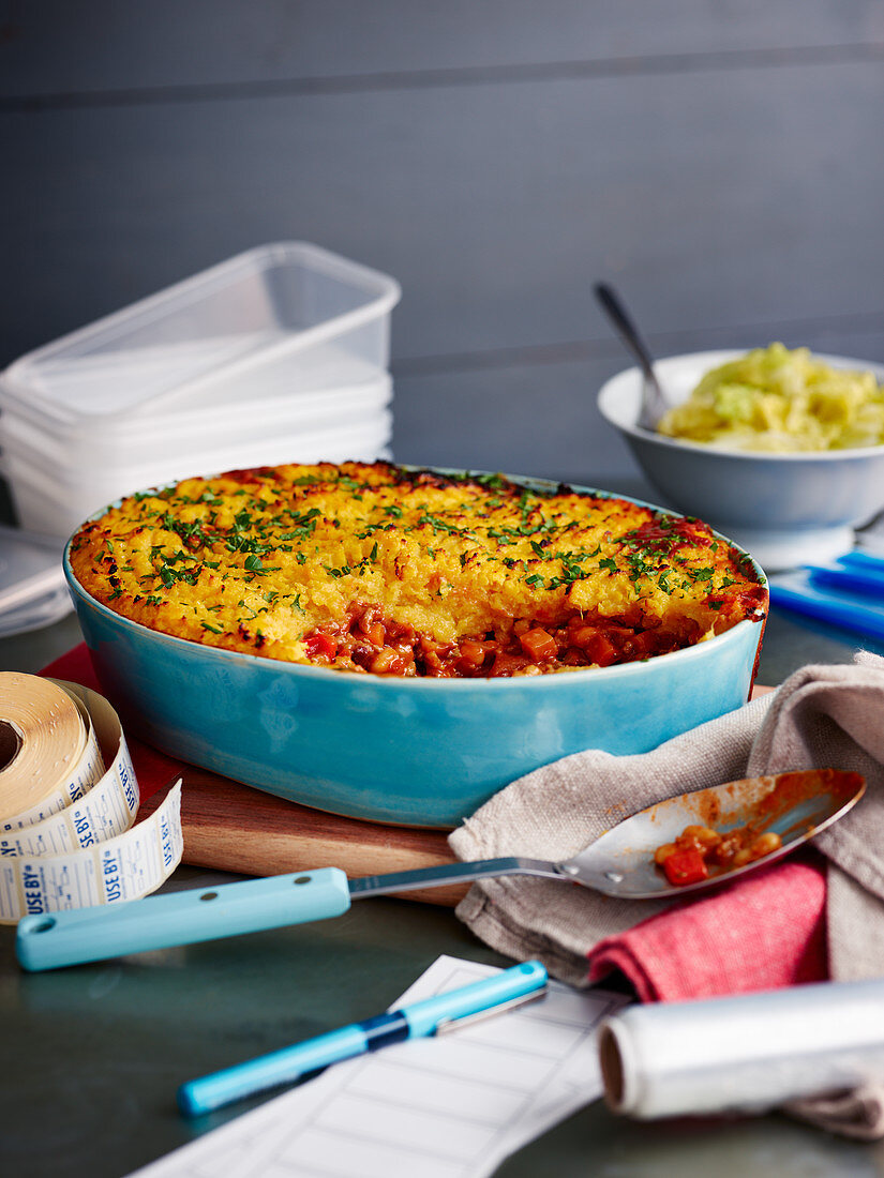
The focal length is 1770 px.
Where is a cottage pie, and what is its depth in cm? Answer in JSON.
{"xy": [415, 570], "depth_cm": 80.8}
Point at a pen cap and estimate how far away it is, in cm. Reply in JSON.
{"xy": [474, 997], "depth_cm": 62.5}
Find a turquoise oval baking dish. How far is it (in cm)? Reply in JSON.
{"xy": [395, 716], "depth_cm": 69.9}
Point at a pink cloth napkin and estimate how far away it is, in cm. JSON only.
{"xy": [728, 940], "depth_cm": 62.3}
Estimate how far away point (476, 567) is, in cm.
80.6
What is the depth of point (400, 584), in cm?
80.8
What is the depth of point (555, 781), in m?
0.708
